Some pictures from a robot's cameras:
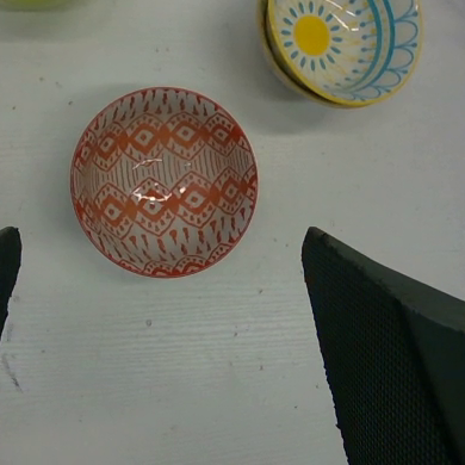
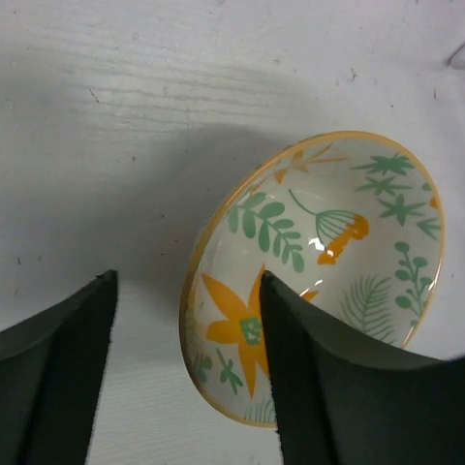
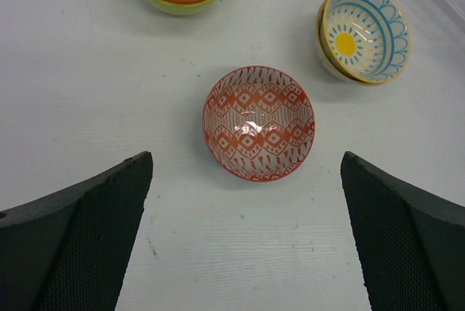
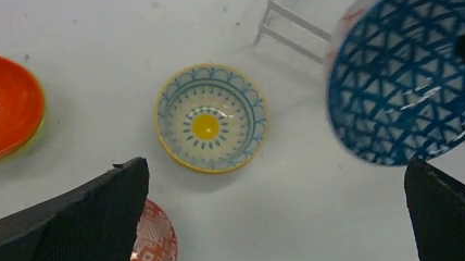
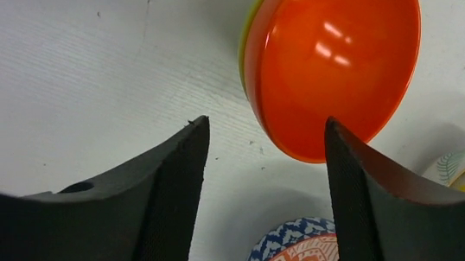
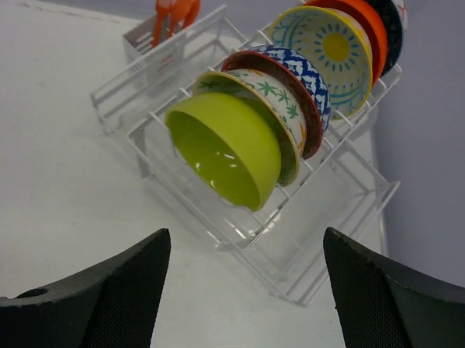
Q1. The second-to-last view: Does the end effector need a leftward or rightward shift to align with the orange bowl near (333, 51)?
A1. right

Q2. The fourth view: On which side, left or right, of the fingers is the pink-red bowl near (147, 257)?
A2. left

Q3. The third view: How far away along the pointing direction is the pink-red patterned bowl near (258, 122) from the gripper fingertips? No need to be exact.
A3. approximately 0.16 meters

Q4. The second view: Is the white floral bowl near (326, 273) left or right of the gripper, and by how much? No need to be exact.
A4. 0.07 meters right

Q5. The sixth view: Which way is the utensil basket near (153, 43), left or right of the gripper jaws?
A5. left

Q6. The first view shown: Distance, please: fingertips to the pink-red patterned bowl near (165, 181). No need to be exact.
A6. approximately 0.19 meters

